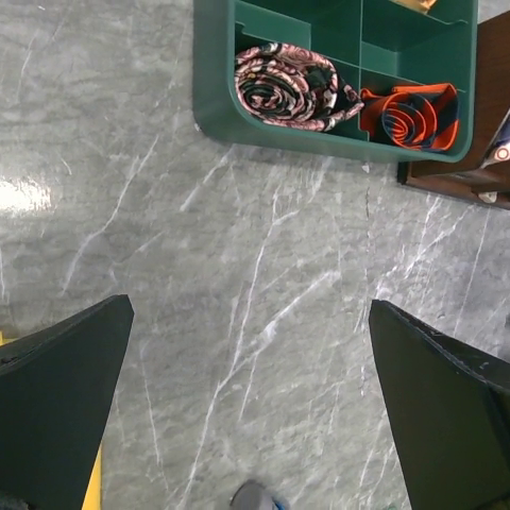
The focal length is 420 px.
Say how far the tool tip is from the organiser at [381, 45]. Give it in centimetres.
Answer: Approx. 36.4 cm
